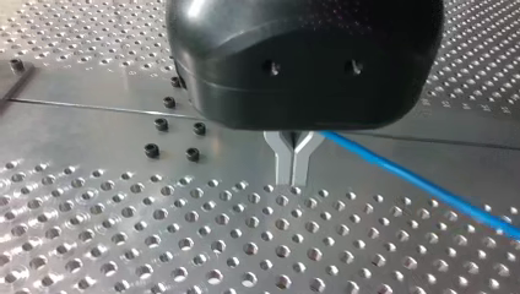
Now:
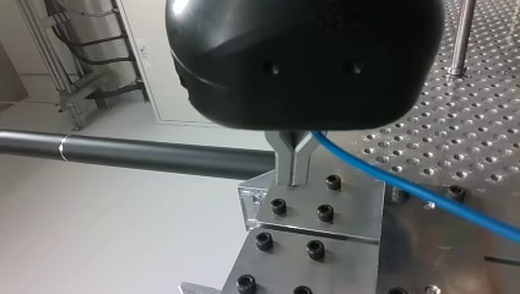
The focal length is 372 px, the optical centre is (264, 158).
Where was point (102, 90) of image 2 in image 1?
out of view
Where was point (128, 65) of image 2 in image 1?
out of view
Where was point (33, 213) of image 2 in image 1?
out of view
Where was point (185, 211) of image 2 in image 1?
out of view
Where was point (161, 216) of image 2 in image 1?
out of view
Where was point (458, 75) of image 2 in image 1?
out of view
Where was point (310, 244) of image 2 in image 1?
out of view
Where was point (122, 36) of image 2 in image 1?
out of view
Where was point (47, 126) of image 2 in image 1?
out of view
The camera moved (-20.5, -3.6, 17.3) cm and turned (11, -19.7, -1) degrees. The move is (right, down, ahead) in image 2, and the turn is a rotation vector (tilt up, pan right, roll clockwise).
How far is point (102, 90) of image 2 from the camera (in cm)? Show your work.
In image 1: out of view, so can't triangulate
Depth by eye ≈ 196.4 cm
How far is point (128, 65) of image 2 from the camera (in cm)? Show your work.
In image 1: out of view, so can't triangulate
Depth by eye ≈ 190.7 cm
